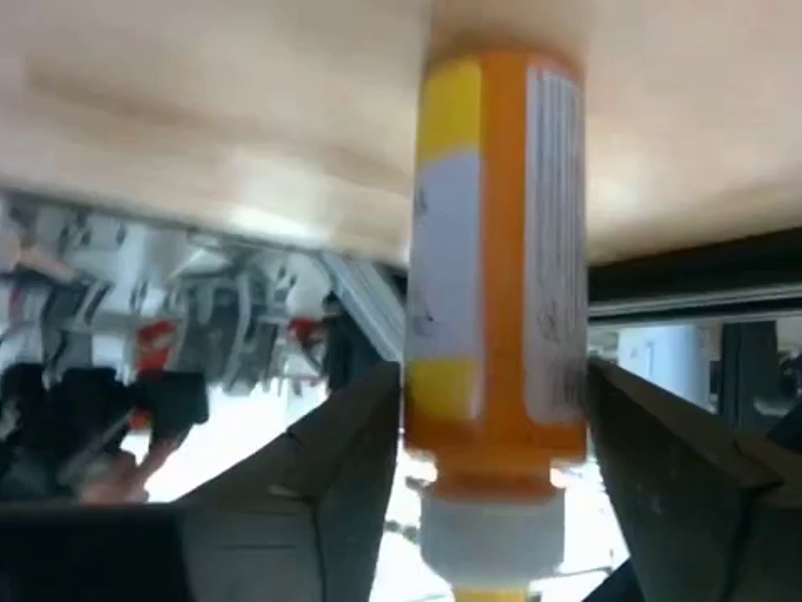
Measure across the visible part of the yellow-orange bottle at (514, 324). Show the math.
Physical size ~ 3.1 cm
Edge pixels: (406, 324), (585, 324)
Apparent size = 585 - 406 = 179 px
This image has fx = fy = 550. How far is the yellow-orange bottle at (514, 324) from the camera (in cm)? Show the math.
Depth = focal length * physical size / apparent size = 550 * 3.1 / 179 = 9.5 cm
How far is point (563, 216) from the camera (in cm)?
9.6
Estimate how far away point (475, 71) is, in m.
0.097
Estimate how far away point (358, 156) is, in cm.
15.9
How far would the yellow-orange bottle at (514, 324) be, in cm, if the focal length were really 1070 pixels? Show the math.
Depth = focal length * physical size / apparent size = 1070 * 3.1 / 179 = 18.5 cm
